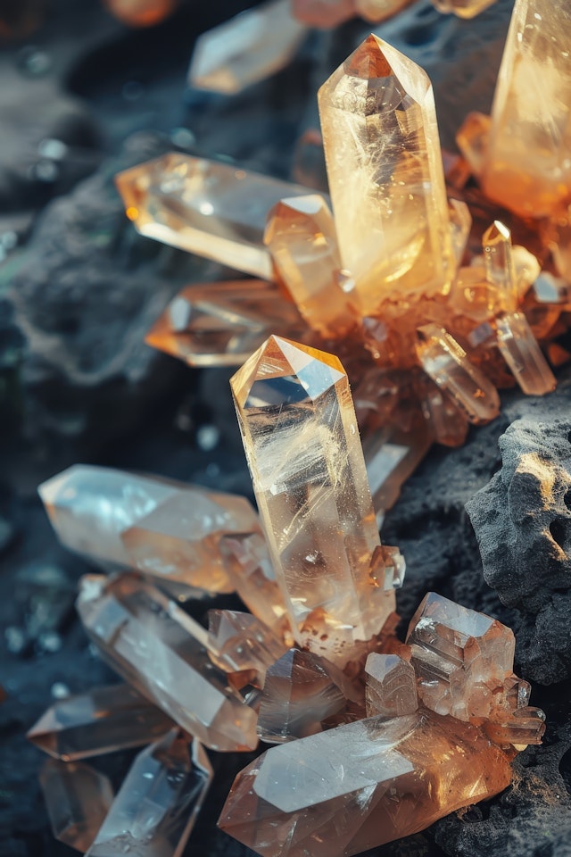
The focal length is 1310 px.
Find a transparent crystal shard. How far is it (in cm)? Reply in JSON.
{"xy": [311, 495], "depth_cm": 23.9}
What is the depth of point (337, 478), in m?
0.24
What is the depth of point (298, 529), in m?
0.24
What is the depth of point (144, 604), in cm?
29.7
